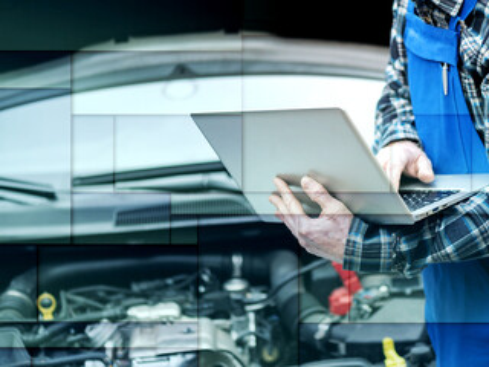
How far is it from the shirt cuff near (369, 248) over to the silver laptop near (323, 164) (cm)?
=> approx. 16.2 centimetres
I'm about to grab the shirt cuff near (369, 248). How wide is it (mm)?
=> approx. 91 millimetres
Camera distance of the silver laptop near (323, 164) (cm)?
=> approx. 152.9 centimetres
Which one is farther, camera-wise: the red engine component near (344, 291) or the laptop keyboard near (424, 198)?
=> the red engine component
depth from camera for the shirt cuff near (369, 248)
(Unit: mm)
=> approx. 1605 millimetres
